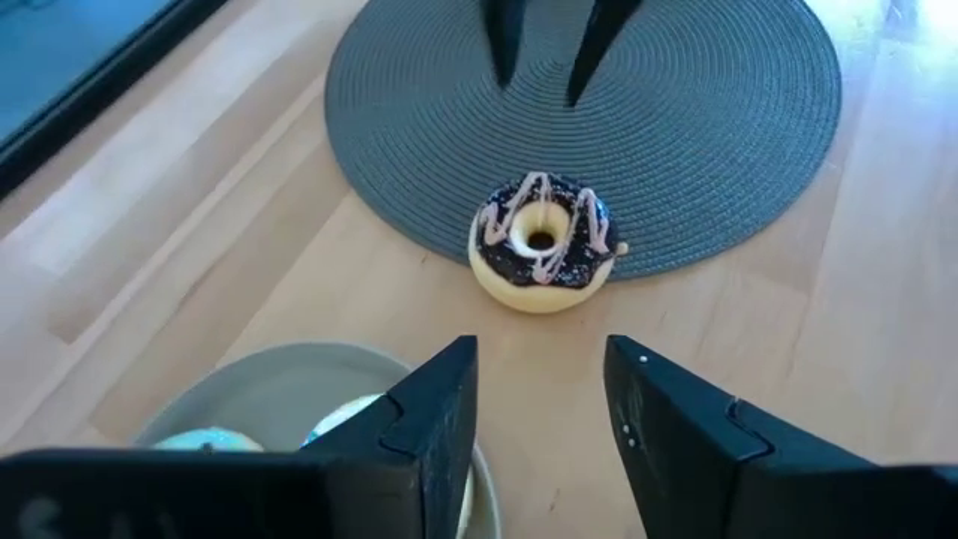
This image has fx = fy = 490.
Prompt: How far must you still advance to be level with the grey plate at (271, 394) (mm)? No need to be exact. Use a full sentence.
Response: Ignoring sideways offset, the grey plate at (271, 394) is ahead of the fingertips along the approach axis by 136mm.

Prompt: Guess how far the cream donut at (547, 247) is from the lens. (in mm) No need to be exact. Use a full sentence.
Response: The cream donut at (547, 247) has a depth from the camera of 271mm.

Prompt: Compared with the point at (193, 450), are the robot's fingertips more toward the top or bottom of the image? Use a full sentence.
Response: The robot's fingertips are closer to the top edge than the point at (193, 450).

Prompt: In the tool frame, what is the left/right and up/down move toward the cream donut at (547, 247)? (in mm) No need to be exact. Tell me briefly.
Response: Move the gripper 25mm to the right and 22mm down.

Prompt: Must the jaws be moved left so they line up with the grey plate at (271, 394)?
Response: yes

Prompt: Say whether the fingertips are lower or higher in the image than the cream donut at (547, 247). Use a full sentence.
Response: The fingertips are lower in the image.

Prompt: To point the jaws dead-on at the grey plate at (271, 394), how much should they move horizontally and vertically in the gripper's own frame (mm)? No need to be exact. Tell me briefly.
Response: Go 130mm to the left and 101mm down.

